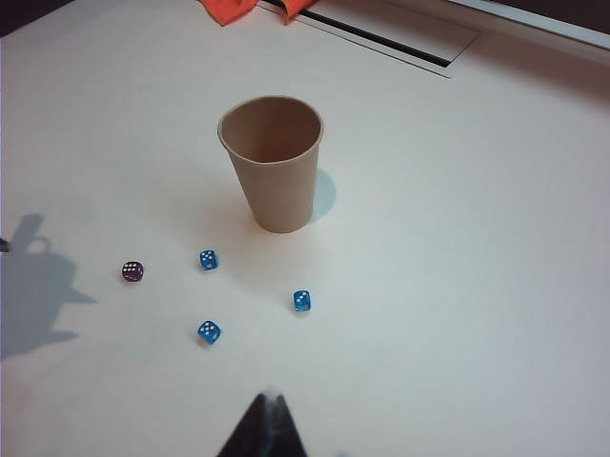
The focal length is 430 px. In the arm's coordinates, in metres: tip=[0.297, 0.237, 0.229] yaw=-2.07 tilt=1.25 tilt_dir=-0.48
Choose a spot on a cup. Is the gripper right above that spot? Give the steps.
Cup: pixel (270, 135)
Going straight down, the gripper lands: below the picture
Offset right in the picture ~ -0.036 m
Offset up in the picture ~ 0.252 m
Picture right, in the arm's axes = (cos(yaw), sin(yaw)) = (cos(-2.07), sin(-2.07)) = (-0.479, -0.878)
Picture up, in the arm's axes = (-sin(yaw), cos(yaw)) = (0.878, -0.479)
Move = offset right * picture right + offset up * picture up = -0.036 * (-0.479, -0.878) + 0.252 * (0.878, -0.479) = (0.239, -0.089) m
Goal = tip + move = (0.297, 0.237) + (0.239, -0.089) = (0.536, 0.148) m
Length of the move = sqrt(0.239**2 + (-0.089)**2) = 0.255 m
Lined up (within 0.02 m)? 0.255 >= 0.02, so no
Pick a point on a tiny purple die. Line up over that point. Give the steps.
Tiny purple die: pixel (132, 268)
Going straight down, the gripper lands: below the picture
Offset right in the picture ~ -0.143 m
Offset up in the picture ~ 0.157 m
Picture right, in the arm's axes = (cos(yaw), sin(yaw)) = (cos(-2.07), sin(-2.07)) = (-0.479, -0.878)
Picture up, in the arm's axes = (-sin(yaw), cos(yaw)) = (0.878, -0.479)
Move = offset right * picture right + offset up * picture up = -0.143 * (-0.479, -0.878) + 0.157 * (0.878, -0.479) = (0.206, 0.050) m
Goal = tip + move = (0.297, 0.237) + (0.206, 0.050) = (0.503, 0.287) m
Length of the move = sqrt(0.206**2 + 0.050**2) = 0.212 m
Lined up before the move (within 0.02 m)? 0.212 >= 0.02, so no
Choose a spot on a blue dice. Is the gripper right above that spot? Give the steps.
Blue dice: pixel (208, 330)
Going straight down, the gripper lands: below the picture
Offset right in the picture ~ -0.074 m
Offset up in the picture ~ 0.106 m
Picture right, in the arm's axes = (cos(yaw), sin(yaw)) = (cos(-2.07), sin(-2.07)) = (-0.479, -0.878)
Picture up, in the arm's axes = (-sin(yaw), cos(yaw)) = (0.878, -0.479)
Move = offset right * picture right + offset up * picture up = -0.074 * (-0.479, -0.878) + 0.106 * (0.878, -0.479) = (0.129, 0.014) m
Goal = tip + move = (0.297, 0.237) + (0.129, 0.014) = (0.426, 0.251) m
Length of the move = sqrt(0.129**2 + 0.014**2) = 0.130 m
Lined up (within 0.02 m)? 0.130 >= 0.02, so no
